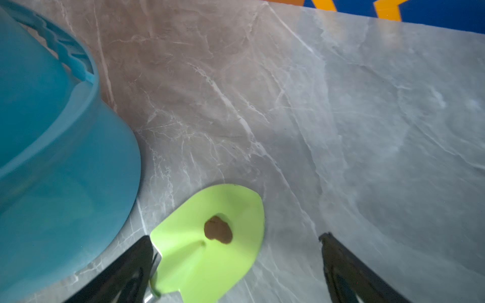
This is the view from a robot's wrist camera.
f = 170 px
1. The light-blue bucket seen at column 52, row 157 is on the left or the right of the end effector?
left
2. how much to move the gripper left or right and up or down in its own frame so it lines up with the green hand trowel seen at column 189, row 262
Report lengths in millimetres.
left by 41 / down by 58
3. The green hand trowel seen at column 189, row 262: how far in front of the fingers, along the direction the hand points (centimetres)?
2.5
